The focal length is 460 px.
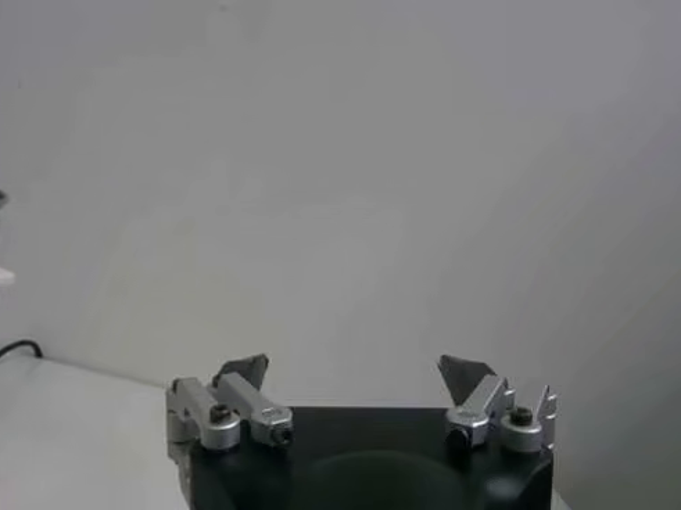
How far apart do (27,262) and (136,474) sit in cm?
31.9

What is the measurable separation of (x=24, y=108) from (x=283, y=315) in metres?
0.40

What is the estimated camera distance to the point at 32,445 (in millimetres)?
395

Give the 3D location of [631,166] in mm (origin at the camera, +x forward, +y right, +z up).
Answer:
(508, 320, 97)

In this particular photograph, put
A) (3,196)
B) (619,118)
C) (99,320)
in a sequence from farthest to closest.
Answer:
1. (99,320)
2. (619,118)
3. (3,196)

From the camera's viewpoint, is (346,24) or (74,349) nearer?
(346,24)

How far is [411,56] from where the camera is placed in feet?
1.67

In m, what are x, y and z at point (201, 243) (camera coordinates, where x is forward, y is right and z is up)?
(0.540, -0.164, 0.014)

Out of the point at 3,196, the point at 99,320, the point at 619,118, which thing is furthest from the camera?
the point at 99,320

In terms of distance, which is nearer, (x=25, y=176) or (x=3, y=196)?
(x=3, y=196)

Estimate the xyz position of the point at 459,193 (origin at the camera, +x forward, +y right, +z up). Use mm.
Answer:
(521, 134, 69)

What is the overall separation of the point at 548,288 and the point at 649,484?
27.0 cm

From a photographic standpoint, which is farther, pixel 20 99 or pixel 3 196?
pixel 20 99

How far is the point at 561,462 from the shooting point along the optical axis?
548 mm

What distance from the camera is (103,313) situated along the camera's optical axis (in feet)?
1.81

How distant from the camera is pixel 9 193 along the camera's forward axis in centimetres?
54.8

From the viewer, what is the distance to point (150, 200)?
54.1 cm

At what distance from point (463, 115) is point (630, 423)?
408 mm

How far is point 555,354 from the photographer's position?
534 mm

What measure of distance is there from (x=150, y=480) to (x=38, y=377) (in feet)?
0.74

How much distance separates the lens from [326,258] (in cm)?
53.5

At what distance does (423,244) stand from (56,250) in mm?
440

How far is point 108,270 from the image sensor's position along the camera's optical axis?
0.55 meters
